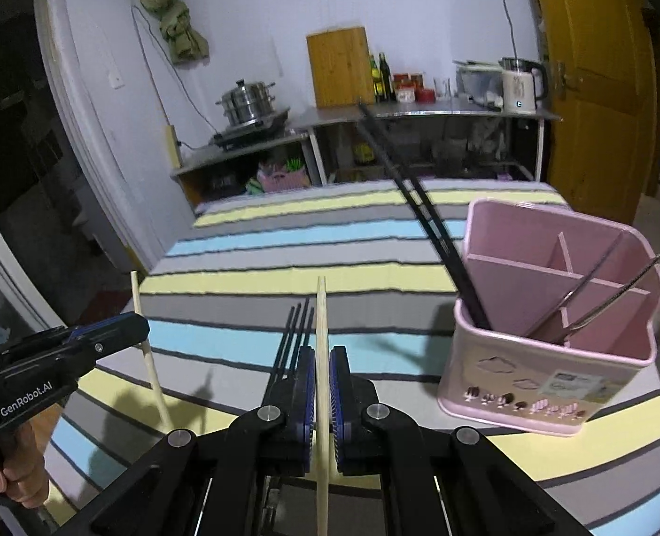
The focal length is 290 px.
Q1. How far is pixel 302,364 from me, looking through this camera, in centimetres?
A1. ~10.3 centimetres.

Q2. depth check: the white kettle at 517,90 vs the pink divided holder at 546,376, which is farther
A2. The white kettle.

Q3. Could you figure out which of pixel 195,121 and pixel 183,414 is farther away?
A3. Pixel 195,121.

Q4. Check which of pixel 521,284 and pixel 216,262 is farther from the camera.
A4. Pixel 216,262.

